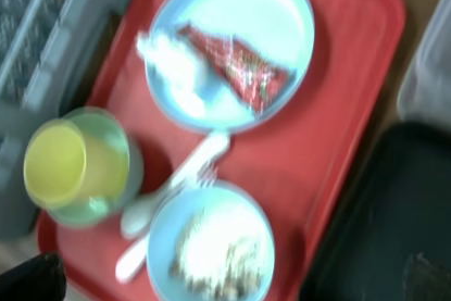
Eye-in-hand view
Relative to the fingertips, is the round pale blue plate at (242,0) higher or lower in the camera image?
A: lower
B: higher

B

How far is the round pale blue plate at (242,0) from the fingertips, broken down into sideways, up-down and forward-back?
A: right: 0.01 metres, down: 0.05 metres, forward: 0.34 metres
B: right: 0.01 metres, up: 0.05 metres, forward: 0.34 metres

B

